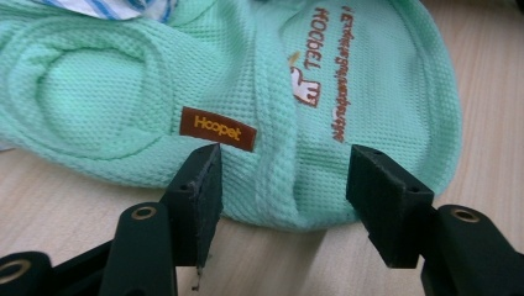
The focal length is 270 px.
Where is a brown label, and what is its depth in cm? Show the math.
Position in the image: (219, 128)
Edges: (181, 120), (254, 138)
Size in pixels = √((254 − 181)² + (138 − 120)²) = 75 px
True size ≈ 2.9 cm
Distance from the camera = focal length × true size ÷ size in pixels = 270 × 2.9 ÷ 75 = 10.4 cm
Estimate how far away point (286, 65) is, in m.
0.101
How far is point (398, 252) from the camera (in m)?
0.068
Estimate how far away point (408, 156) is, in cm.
11.5
